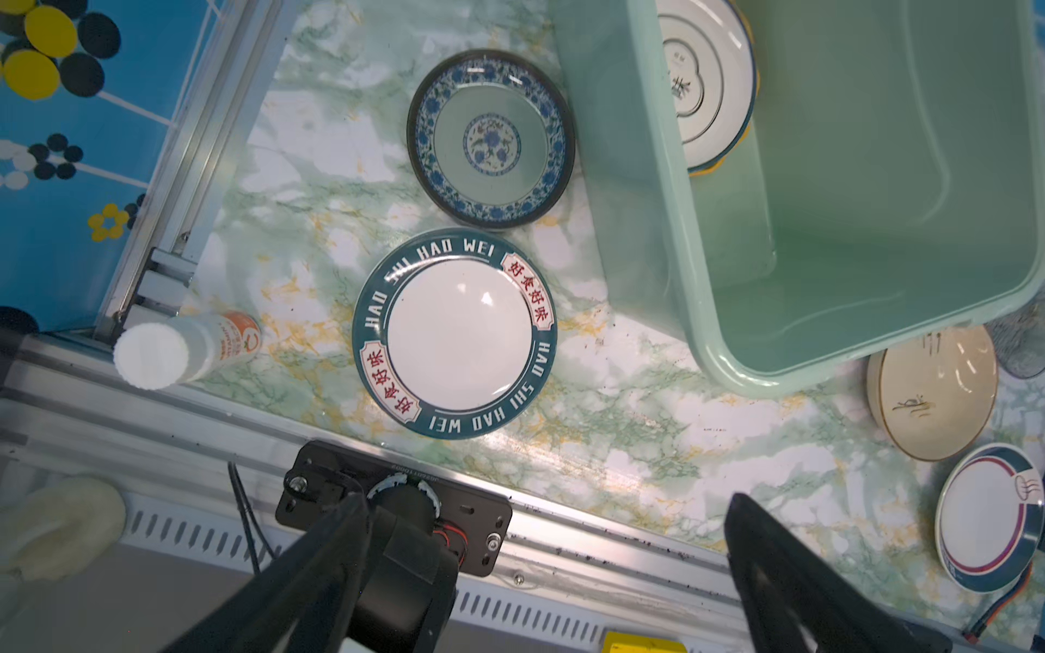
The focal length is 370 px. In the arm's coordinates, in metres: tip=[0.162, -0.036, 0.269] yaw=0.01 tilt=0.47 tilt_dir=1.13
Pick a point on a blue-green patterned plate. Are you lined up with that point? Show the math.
Blue-green patterned plate: pixel (490, 139)
Going straight down, the gripper lands at: (480, 347)
Error right in the picture ≈ 0.011 m
Error up in the picture ≈ 0.186 m
Picture right, in the arm's axes = (cos(yaw), sin(yaw)) = (cos(0.01), sin(0.01)) = (1.000, 0.010)
Picture up, in the arm's axes = (-sin(yaw), cos(yaw)) = (-0.010, 1.000)
Move = error right · picture right + error up · picture up = 0.011 · (1.000, 0.010) + 0.186 · (-0.010, 1.000) = (0.009, 0.186) m
New position = tip + move = (0.162, -0.036) + (0.009, 0.186) = (0.171, 0.150) m
Length of the move = √(0.009² + 0.186²) = 0.186 m
Lined up (within 0.02 m)? 0.186 ≥ 0.02, so no
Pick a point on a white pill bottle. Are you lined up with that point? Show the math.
White pill bottle: pixel (180, 350)
Going straight down, the gripper lands at: (480, 347)
Error right in the picture ≈ -0.199 m
Error up in the picture ≈ 0.016 m
Picture right, in the arm's axes = (cos(yaw), sin(yaw)) = (cos(0.01), sin(0.01)) = (1.000, 0.010)
Picture up, in the arm's axes = (-sin(yaw), cos(yaw)) = (-0.010, 1.000)
Move = error right · picture right + error up · picture up = -0.199 · (1.000, 0.010) + 0.016 · (-0.010, 1.000) = (-0.199, 0.014) m
New position = tip + move = (0.162, -0.036) + (-0.199, 0.014) = (-0.037, -0.022) m
Length of the move = √((-0.199)² + 0.014²) = 0.199 m
Lined up (within 0.02 m)? 0.199 ≥ 0.02, so no
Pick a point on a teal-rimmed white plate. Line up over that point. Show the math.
Teal-rimmed white plate: pixel (454, 334)
Going straight down, the gripper lands at: (480, 347)
Error right in the picture ≈ -0.025 m
Error up in the picture ≈ 0.012 m
Picture right, in the arm's axes = (cos(yaw), sin(yaw)) = (cos(0.01), sin(0.01)) = (1.000, 0.010)
Picture up, in the arm's axes = (-sin(yaw), cos(yaw)) = (-0.010, 1.000)
Move = error right · picture right + error up · picture up = -0.025 · (1.000, 0.010) + 0.012 · (-0.010, 1.000) = (-0.025, 0.012) m
New position = tip + move = (0.162, -0.036) + (-0.025, 0.012) = (0.137, -0.024) m
Length of the move = √((-0.025)² + 0.012²) = 0.028 m
Already lined up (within 0.02 m)? 0.028 ≥ 0.02, so no
